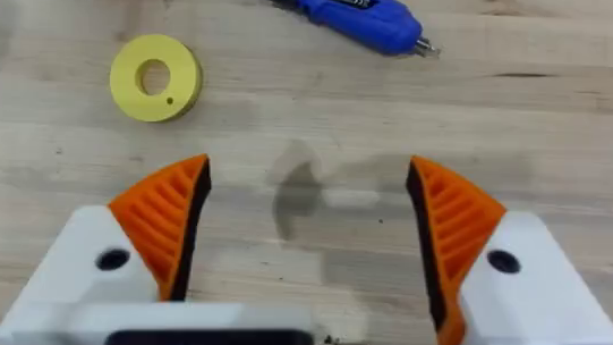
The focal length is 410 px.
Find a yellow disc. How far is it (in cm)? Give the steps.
Position in the image: (150, 108)
Endpoints: (110, 77), (199, 77)
Size in the image = 199 - 110 = 89 px
Actual size ≈ 9.1 cm
Depth = focal length * actual size / size in the image = 410 * 9.1 / 89 = 41.9 cm
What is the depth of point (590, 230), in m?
0.383
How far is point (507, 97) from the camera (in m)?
0.398
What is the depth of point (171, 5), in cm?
43.0
